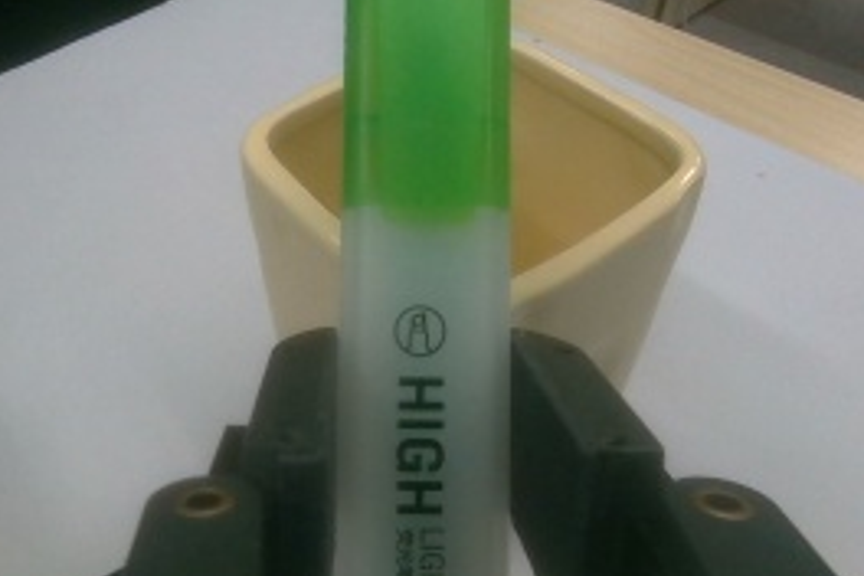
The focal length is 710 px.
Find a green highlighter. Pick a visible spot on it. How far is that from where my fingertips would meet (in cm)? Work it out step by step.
Where the fingertips would meet: at (411, 378), depth ~ 11.2 cm
Green highlighter: at (427, 188), depth ~ 8.3 cm
Forward = object depth - fingertip depth = 8.3 - 11.2 = -2.9 cm
Right of the fingertips ~ -0.1 cm
Down from the fingertips ~ -2.4 cm
Distance = sqrt(forward**2 + right**2 + down**2) = sqrt((-2.9)**2 + (-0.1)**2 + (-2.4)**2) = 3.8 cm
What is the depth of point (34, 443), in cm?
24.8
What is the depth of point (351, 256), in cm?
8.5
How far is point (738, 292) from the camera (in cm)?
27.4
